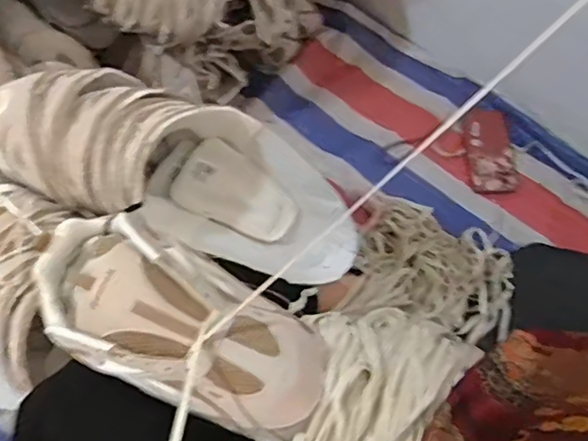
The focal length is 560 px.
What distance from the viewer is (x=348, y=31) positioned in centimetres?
106.2

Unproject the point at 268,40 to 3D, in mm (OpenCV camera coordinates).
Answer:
(-40, -285, 890)

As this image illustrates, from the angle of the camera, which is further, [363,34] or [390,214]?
[363,34]

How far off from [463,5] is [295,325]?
663mm

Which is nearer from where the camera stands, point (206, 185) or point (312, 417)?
point (312, 417)

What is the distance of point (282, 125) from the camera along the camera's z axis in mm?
972

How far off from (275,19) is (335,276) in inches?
18.53

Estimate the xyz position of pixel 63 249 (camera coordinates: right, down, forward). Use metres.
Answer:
(-0.200, 0.025, 0.481)

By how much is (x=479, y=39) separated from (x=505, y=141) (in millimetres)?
177

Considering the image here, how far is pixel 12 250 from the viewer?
543 mm

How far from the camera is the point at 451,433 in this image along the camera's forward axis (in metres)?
0.41

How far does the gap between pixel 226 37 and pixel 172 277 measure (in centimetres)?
54.0

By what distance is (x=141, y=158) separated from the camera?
53.5cm

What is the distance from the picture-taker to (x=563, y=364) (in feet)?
1.41

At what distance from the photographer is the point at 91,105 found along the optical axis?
0.59 m

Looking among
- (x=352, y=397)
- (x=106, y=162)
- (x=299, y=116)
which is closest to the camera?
(x=352, y=397)

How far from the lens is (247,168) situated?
0.62m

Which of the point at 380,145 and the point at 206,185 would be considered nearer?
the point at 206,185

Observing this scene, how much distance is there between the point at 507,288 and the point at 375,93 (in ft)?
1.39

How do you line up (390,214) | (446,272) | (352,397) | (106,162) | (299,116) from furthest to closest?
1. (299,116)
2. (390,214)
3. (446,272)
4. (106,162)
5. (352,397)

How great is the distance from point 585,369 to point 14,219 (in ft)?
1.70

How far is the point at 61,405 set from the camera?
46.1cm

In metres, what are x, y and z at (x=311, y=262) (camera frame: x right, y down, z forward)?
(0.019, 0.047, 0.621)
